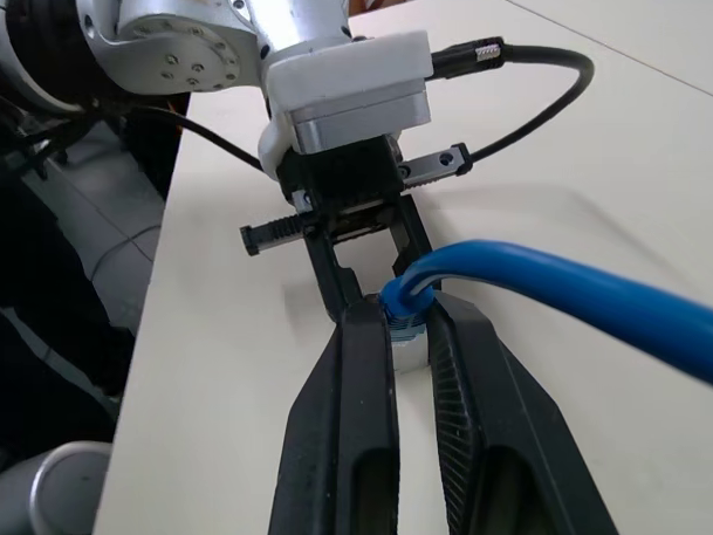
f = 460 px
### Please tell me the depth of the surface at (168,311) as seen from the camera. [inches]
10.0 inches.

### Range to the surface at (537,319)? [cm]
20.8 centimetres.

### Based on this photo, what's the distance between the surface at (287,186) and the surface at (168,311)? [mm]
118 millimetres.

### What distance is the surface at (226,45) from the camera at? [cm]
20.4 centimetres.

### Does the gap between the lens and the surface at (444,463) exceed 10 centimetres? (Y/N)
N.

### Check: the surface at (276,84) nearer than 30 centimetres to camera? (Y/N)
Y.

